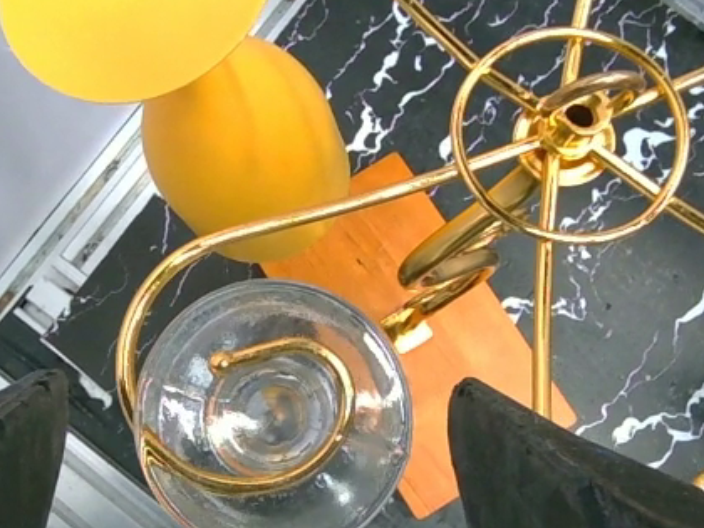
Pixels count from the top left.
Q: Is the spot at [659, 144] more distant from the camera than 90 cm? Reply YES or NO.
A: NO
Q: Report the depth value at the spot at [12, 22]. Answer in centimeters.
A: Close to 18.1 cm.
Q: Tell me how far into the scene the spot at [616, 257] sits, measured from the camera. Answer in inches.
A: About 20.2 in from the camera.
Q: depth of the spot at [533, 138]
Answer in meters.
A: The spot at [533, 138] sits about 0.187 m away.
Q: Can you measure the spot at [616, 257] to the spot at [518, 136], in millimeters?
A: Approximately 351 mm.
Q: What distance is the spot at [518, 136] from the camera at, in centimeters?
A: Maybe 19.1 cm.
